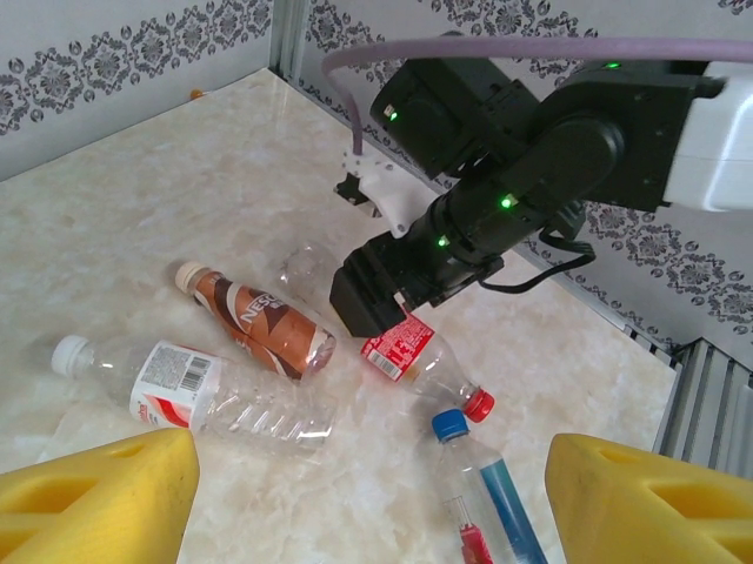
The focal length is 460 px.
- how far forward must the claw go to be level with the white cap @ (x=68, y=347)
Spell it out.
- Twenty-three centimetres
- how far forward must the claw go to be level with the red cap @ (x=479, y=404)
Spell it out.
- Twenty-seven centimetres
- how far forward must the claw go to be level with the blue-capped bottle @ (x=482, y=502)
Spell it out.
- Twenty-one centimetres
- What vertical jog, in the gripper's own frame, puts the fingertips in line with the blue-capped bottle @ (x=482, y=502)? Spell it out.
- Twenty-eight centimetres down
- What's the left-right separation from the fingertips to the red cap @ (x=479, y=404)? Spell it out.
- Ten centimetres to the right
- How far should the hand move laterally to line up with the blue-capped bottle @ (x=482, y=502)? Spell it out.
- Ten centimetres to the right
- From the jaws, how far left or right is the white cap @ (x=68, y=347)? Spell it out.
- Twenty-four centimetres to the left
